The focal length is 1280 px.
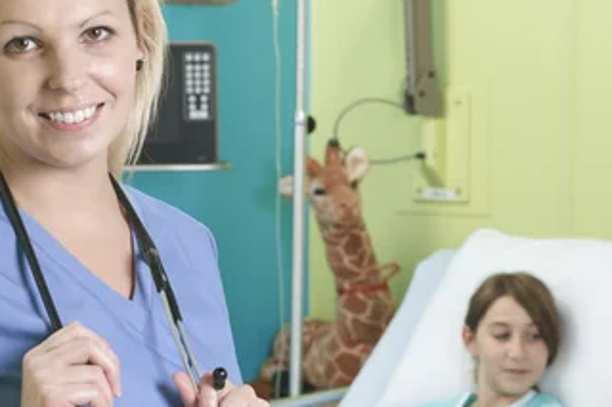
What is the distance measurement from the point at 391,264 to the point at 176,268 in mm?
2424

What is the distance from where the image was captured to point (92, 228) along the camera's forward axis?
105 centimetres

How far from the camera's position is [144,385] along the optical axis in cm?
99

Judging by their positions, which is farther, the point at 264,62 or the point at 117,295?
the point at 264,62

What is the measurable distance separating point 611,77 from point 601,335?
91cm

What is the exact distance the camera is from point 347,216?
3.32 m

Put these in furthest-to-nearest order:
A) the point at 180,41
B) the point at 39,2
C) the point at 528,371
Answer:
the point at 180,41 > the point at 528,371 > the point at 39,2

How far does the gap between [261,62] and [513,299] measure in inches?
59.4

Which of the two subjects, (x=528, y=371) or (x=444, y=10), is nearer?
(x=528, y=371)

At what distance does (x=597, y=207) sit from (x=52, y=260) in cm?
230

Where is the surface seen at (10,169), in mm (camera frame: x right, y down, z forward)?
(-234, -27, 1023)

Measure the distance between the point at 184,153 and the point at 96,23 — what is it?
212cm

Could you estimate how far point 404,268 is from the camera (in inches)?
141

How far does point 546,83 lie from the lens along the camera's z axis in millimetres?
3204

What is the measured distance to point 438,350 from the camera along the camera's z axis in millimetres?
2549

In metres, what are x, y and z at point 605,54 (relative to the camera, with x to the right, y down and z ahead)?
(0.72, -0.36, 3.08)

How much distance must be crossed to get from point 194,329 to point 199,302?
1.4 inches

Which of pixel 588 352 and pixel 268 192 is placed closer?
pixel 588 352

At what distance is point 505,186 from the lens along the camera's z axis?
10.8ft

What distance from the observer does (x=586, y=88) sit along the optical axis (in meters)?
3.12

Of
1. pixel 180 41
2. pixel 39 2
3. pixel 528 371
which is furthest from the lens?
pixel 180 41

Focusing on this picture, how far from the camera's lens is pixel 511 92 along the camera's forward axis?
328cm

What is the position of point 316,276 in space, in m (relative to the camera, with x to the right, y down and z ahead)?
(0.03, 0.22, 3.85)
